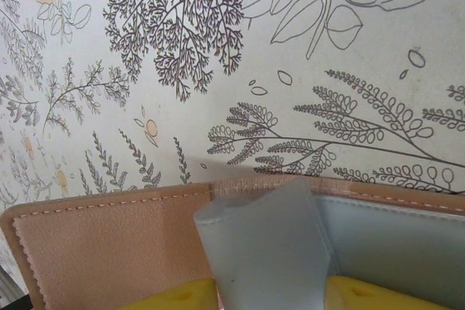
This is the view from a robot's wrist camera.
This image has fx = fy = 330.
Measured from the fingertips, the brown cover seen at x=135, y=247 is 4.3cm away.
